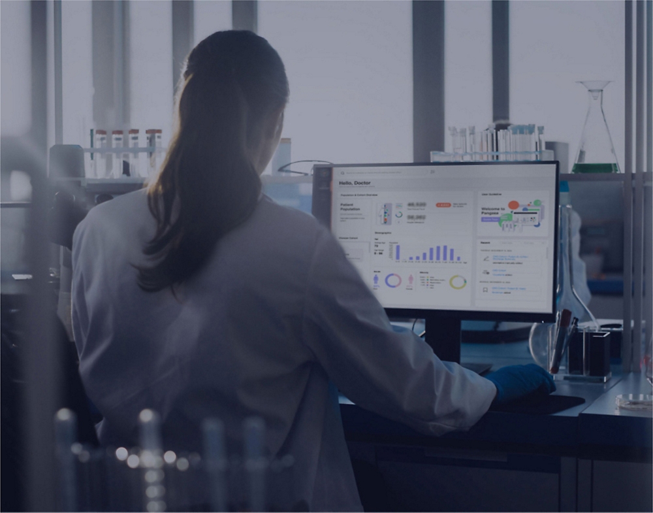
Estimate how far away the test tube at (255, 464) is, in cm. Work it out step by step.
Edge pixels: (253, 417), (258, 511)
Real span ≈ 9.8 cm
Span in pixels = √((258 - 253)² + (511 - 417)²) = 94 px
Focal length ≈ 1520 px
Depth = focal length · real span / span in pixels = 1520 · 9.8 / 94 = 158.5 cm
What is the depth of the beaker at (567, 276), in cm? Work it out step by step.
Edge pixels: (579, 216), (543, 368)
Real span ≈ 36.7 cm
Span in pixels = √((579 - 543)² + (368 - 216)²) = 156 px
Depth = focal length · real span / span in pixels = 1520 · 36.7 / 156 = 357.6 cm
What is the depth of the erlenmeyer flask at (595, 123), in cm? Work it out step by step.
Edge pixels: (596, 80), (596, 173)
Real span ≈ 22.4 cm
Span in pixels = 173 - 80 = 93 px
Depth = focal length · real span / span in pixels = 1520 · 22.4 / 93 = 366.1 cm
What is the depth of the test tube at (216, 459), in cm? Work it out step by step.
Edge pixels: (211, 418), (219, 511)
Real span ≈ 9.7 cm
Span in pixels = √((219 - 211)² + (511 - 418)²) = 93 px
Depth = focal length · real span / span in pixels = 1520 · 9.7 / 93 = 158.5 cm
